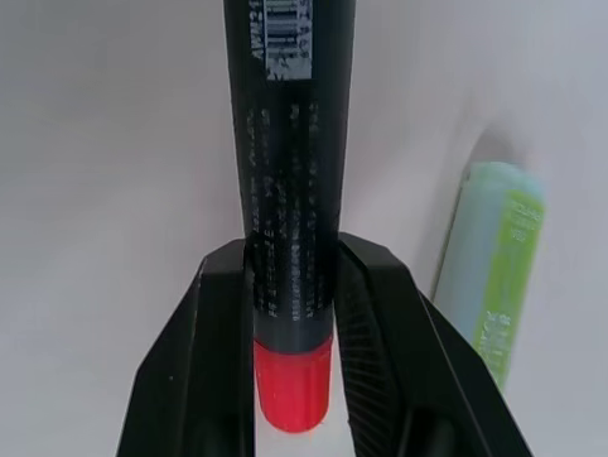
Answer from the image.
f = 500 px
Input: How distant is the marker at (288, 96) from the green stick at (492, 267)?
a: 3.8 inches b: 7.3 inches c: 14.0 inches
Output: a
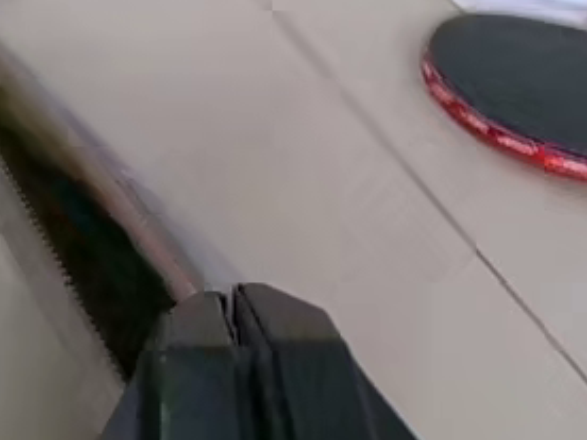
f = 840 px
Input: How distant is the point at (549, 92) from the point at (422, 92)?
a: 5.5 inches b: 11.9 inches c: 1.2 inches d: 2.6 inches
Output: d
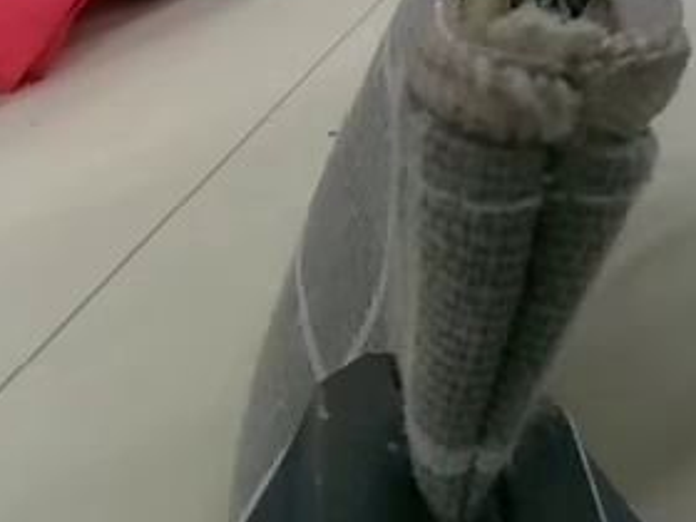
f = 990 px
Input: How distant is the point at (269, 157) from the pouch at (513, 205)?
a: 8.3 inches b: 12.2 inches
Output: b
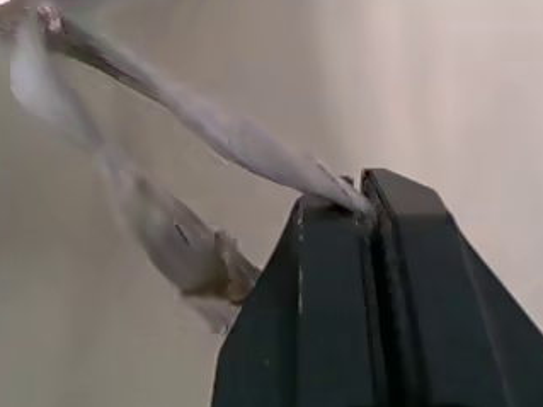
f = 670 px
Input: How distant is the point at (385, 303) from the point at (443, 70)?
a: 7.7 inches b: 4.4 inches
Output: b
